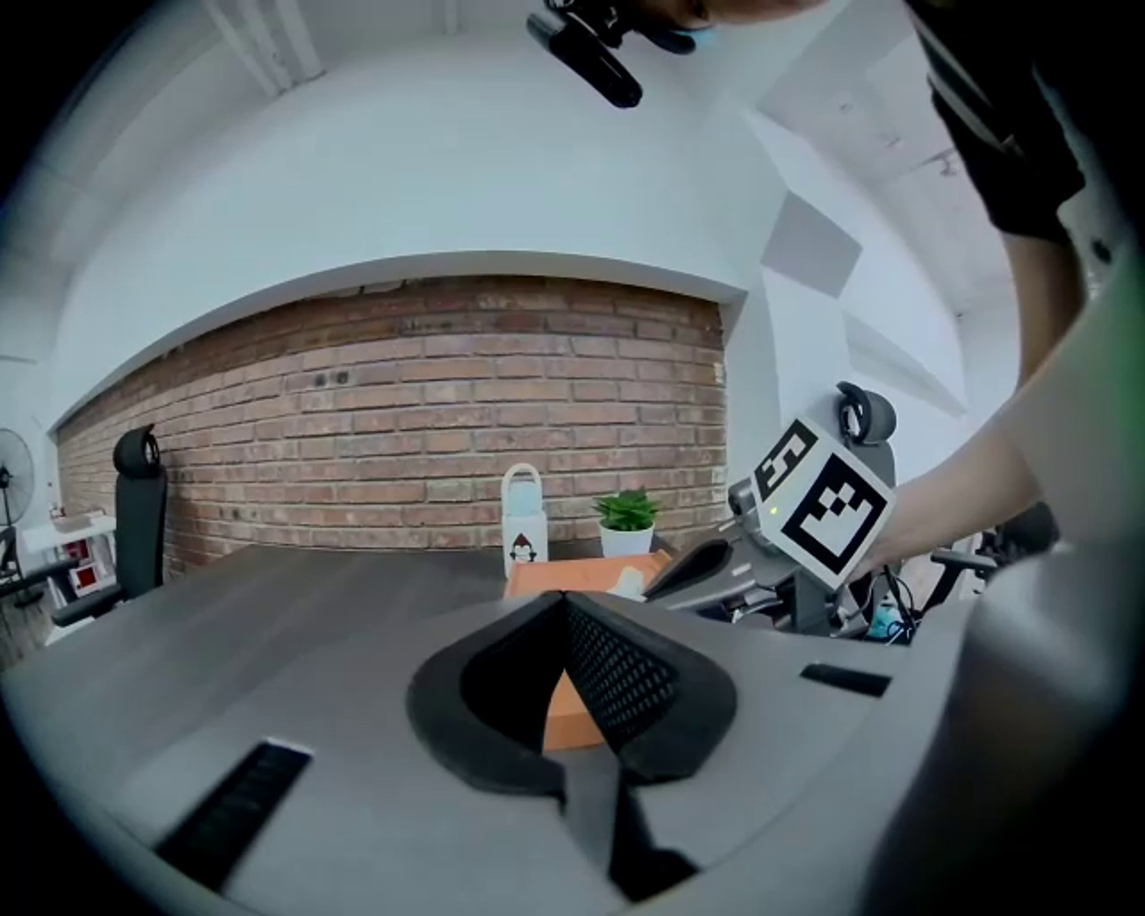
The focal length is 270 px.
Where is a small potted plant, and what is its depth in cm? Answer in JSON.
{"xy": [627, 514], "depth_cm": 48.5}
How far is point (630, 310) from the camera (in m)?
0.692
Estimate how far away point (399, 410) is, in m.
0.598
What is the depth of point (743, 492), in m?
0.179
